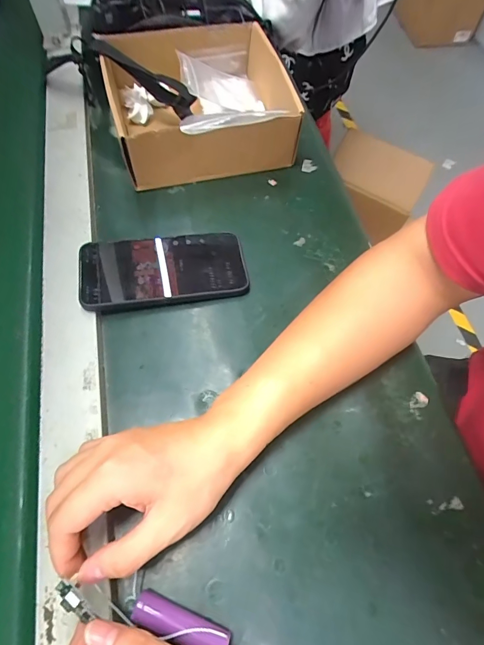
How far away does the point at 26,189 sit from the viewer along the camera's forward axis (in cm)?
43.0

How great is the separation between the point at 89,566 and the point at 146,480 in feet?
0.204

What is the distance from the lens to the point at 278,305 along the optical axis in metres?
0.385

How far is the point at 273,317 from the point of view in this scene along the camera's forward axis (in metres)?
0.377

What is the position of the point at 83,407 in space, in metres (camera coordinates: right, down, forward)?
(-0.134, 0.071, 0.320)

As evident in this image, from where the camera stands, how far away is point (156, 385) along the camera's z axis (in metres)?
0.344

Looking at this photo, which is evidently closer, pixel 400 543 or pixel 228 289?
pixel 400 543

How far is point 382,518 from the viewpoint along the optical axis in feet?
0.971

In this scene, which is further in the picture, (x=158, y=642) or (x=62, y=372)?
(x=62, y=372)

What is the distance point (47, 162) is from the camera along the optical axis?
0.450 meters

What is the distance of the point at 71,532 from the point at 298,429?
0.605 feet

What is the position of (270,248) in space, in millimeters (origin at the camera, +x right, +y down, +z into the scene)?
(32, -82, 418)

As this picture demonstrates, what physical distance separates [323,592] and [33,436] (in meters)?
0.256

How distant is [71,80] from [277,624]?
0.635 meters

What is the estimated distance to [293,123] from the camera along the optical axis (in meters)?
0.409

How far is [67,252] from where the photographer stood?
1.270 feet

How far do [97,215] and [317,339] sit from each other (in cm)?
28.5

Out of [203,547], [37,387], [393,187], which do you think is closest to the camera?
[203,547]

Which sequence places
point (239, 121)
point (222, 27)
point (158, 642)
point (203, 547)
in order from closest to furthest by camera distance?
point (158, 642) < point (203, 547) < point (239, 121) < point (222, 27)

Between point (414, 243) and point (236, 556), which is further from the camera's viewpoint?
point (414, 243)

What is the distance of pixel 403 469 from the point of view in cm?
31.4

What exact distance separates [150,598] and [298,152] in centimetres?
47.0

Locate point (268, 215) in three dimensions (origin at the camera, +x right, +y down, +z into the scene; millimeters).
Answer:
(31, -124, 439)
